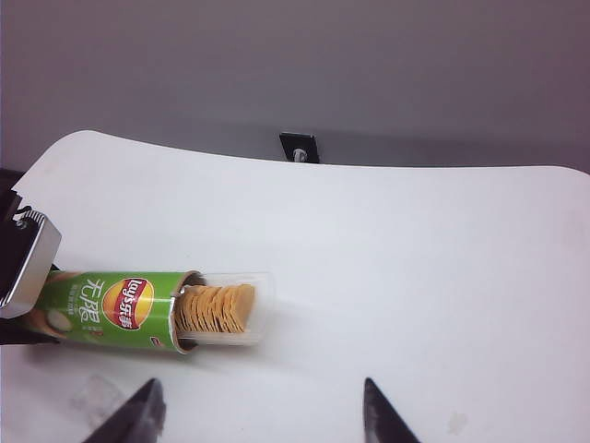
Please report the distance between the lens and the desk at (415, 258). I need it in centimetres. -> 39.5
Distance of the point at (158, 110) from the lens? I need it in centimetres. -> 105.6
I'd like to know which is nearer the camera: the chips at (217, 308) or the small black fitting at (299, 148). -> chips
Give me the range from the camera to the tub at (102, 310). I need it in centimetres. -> 33.6
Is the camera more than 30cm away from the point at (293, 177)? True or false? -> true
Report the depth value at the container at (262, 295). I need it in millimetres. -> 403
